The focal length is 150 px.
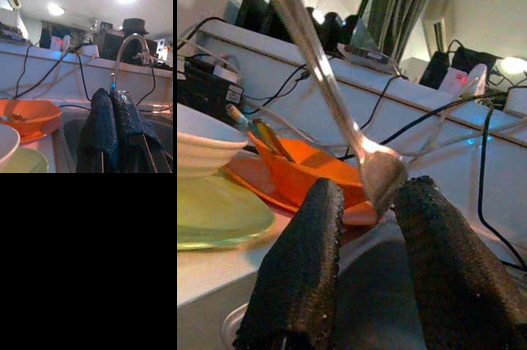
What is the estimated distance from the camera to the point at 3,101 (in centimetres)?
41.9

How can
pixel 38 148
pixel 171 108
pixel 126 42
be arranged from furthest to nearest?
pixel 171 108 > pixel 126 42 > pixel 38 148

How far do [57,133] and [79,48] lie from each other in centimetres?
34.9

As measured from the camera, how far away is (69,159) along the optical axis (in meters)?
0.28

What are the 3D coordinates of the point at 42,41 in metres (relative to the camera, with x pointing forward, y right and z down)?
(0.601, -0.177, -0.180)

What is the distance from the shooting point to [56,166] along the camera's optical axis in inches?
10.15

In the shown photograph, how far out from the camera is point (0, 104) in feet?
1.33

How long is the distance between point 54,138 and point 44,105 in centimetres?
12.2

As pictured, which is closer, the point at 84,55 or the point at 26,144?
the point at 26,144

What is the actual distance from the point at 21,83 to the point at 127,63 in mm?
437

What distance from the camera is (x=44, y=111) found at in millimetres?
433

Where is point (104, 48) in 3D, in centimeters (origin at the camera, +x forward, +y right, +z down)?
(71.2, 9.0, -18.8)

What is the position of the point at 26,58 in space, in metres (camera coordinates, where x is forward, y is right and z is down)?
(0.536, -0.214, -0.099)

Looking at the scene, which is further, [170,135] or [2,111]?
[170,135]

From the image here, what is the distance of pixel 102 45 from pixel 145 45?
289mm

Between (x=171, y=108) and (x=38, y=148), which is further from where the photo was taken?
(x=171, y=108)

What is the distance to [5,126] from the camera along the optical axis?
0.24 m

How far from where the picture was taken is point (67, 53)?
1.853 ft

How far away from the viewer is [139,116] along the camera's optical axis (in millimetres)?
66

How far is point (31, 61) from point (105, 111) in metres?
0.53

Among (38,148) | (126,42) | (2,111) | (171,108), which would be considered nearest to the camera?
(38,148)

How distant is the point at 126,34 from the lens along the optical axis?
2.514 feet

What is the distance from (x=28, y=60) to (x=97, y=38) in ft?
1.32
